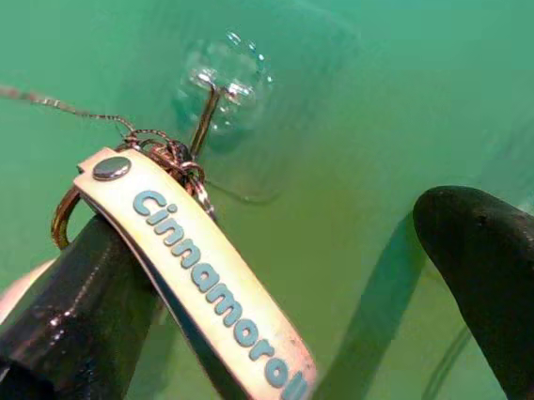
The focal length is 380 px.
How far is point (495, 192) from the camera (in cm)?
10.8
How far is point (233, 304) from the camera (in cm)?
7.0
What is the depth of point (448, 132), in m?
0.105
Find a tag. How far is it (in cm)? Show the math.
Pixel: (196, 270)
Edges: (165, 302), (235, 249)
Size in pixels = √((235 - 165)² + (302 - 249)²) = 88 px
True size ≈ 1.6 cm
Depth = focal length · true size / size in pixels = 380 · 1.6 / 88 = 6.9 cm
